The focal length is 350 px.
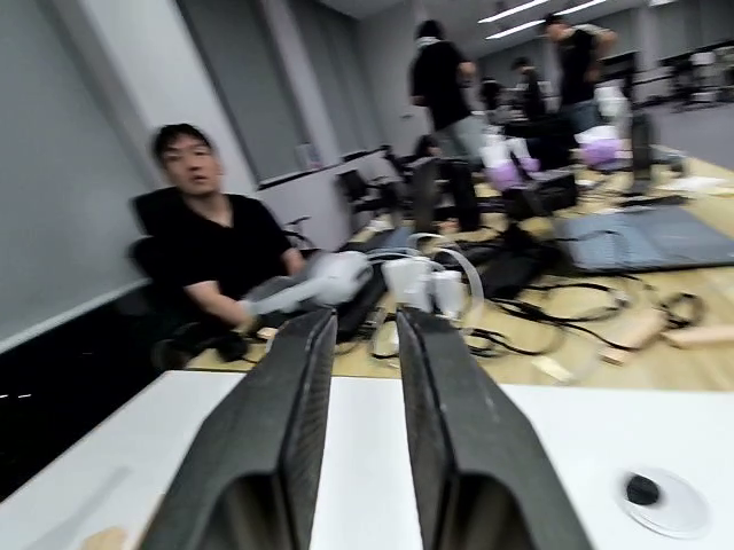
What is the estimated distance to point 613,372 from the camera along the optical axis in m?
0.398

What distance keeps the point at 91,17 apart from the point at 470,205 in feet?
4.608

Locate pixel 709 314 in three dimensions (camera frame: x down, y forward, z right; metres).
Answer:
(0.025, 0.441, 0.438)

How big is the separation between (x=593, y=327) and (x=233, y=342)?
2.022 ft

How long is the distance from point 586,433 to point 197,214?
103.2cm

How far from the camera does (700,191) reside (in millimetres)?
838

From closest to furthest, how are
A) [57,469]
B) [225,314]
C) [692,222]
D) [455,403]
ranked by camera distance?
[455,403]
[57,469]
[692,222]
[225,314]

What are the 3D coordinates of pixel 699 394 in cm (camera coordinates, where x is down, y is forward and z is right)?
(9.6, 33.2, 32.0)

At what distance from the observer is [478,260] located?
74.0 cm

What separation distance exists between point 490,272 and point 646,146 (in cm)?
72.1

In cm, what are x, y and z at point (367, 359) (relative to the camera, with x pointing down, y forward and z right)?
(10.3, 55.7, 0.2)

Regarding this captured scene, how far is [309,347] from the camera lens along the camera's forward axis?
0.243ft

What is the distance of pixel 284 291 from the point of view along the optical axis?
69.9 cm

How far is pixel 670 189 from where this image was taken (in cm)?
90.2

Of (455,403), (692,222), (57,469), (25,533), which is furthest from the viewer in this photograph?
(692,222)

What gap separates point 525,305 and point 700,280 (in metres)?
0.249

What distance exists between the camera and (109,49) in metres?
1.185

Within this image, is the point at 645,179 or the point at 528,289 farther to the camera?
the point at 645,179

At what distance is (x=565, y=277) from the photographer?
0.626 meters

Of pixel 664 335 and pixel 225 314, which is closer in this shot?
pixel 664 335

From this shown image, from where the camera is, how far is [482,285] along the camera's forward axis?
2.119 ft

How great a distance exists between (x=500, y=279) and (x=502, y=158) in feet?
1.756

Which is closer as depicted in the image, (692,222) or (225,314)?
(692,222)
